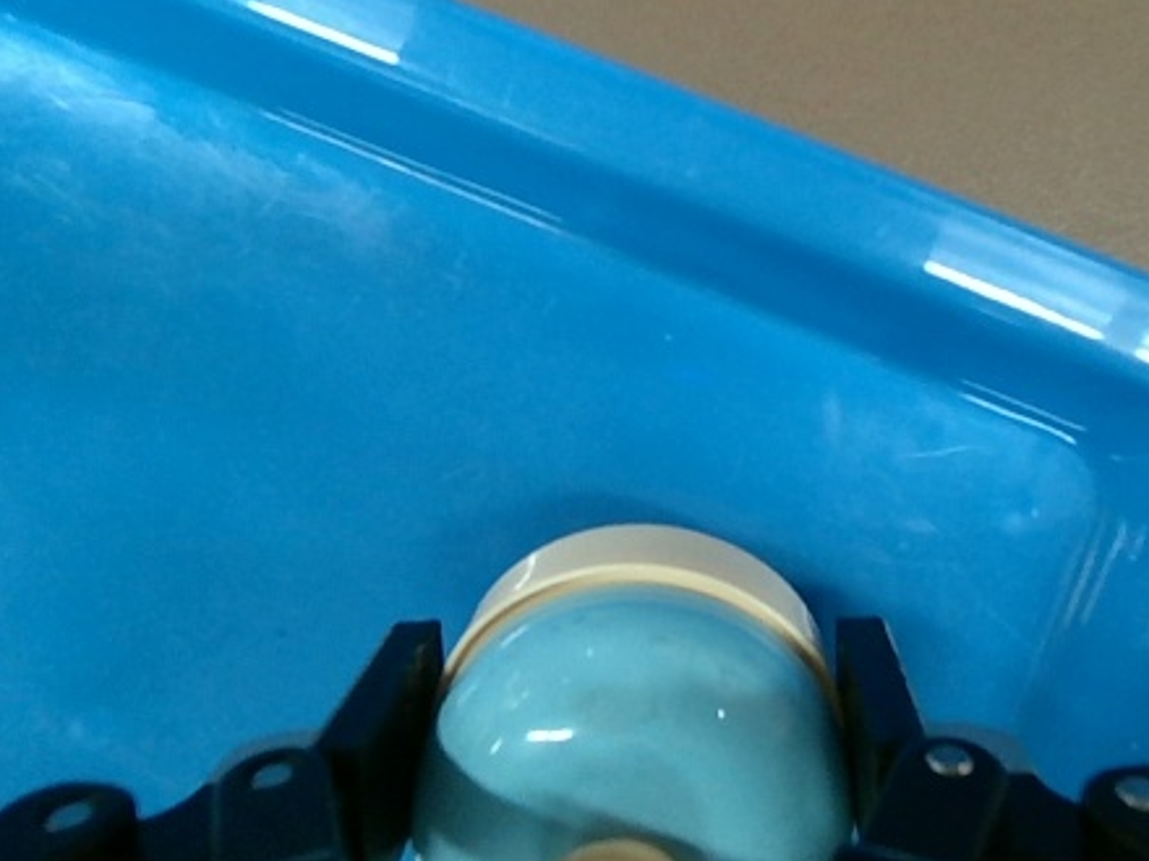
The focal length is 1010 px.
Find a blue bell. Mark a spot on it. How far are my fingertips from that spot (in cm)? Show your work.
Where the fingertips would meet: at (636, 661), depth ≈ 16.4 cm
Blue bell: at (635, 734), depth ≈ 11.9 cm
Forward = object depth - fingertip depth = 11.9 - 16.4 = -4.5 cm
Right of the fingertips ≈ 0.3 cm
Down from the fingertips ≈ -0.8 cm
Total distance = √(forward² + right² + down²) = √((-4.5)² + 0.3² + (-0.8)²) = 4.6 cm
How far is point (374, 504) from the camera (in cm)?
16.8
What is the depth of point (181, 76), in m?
0.168
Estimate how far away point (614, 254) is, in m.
0.166
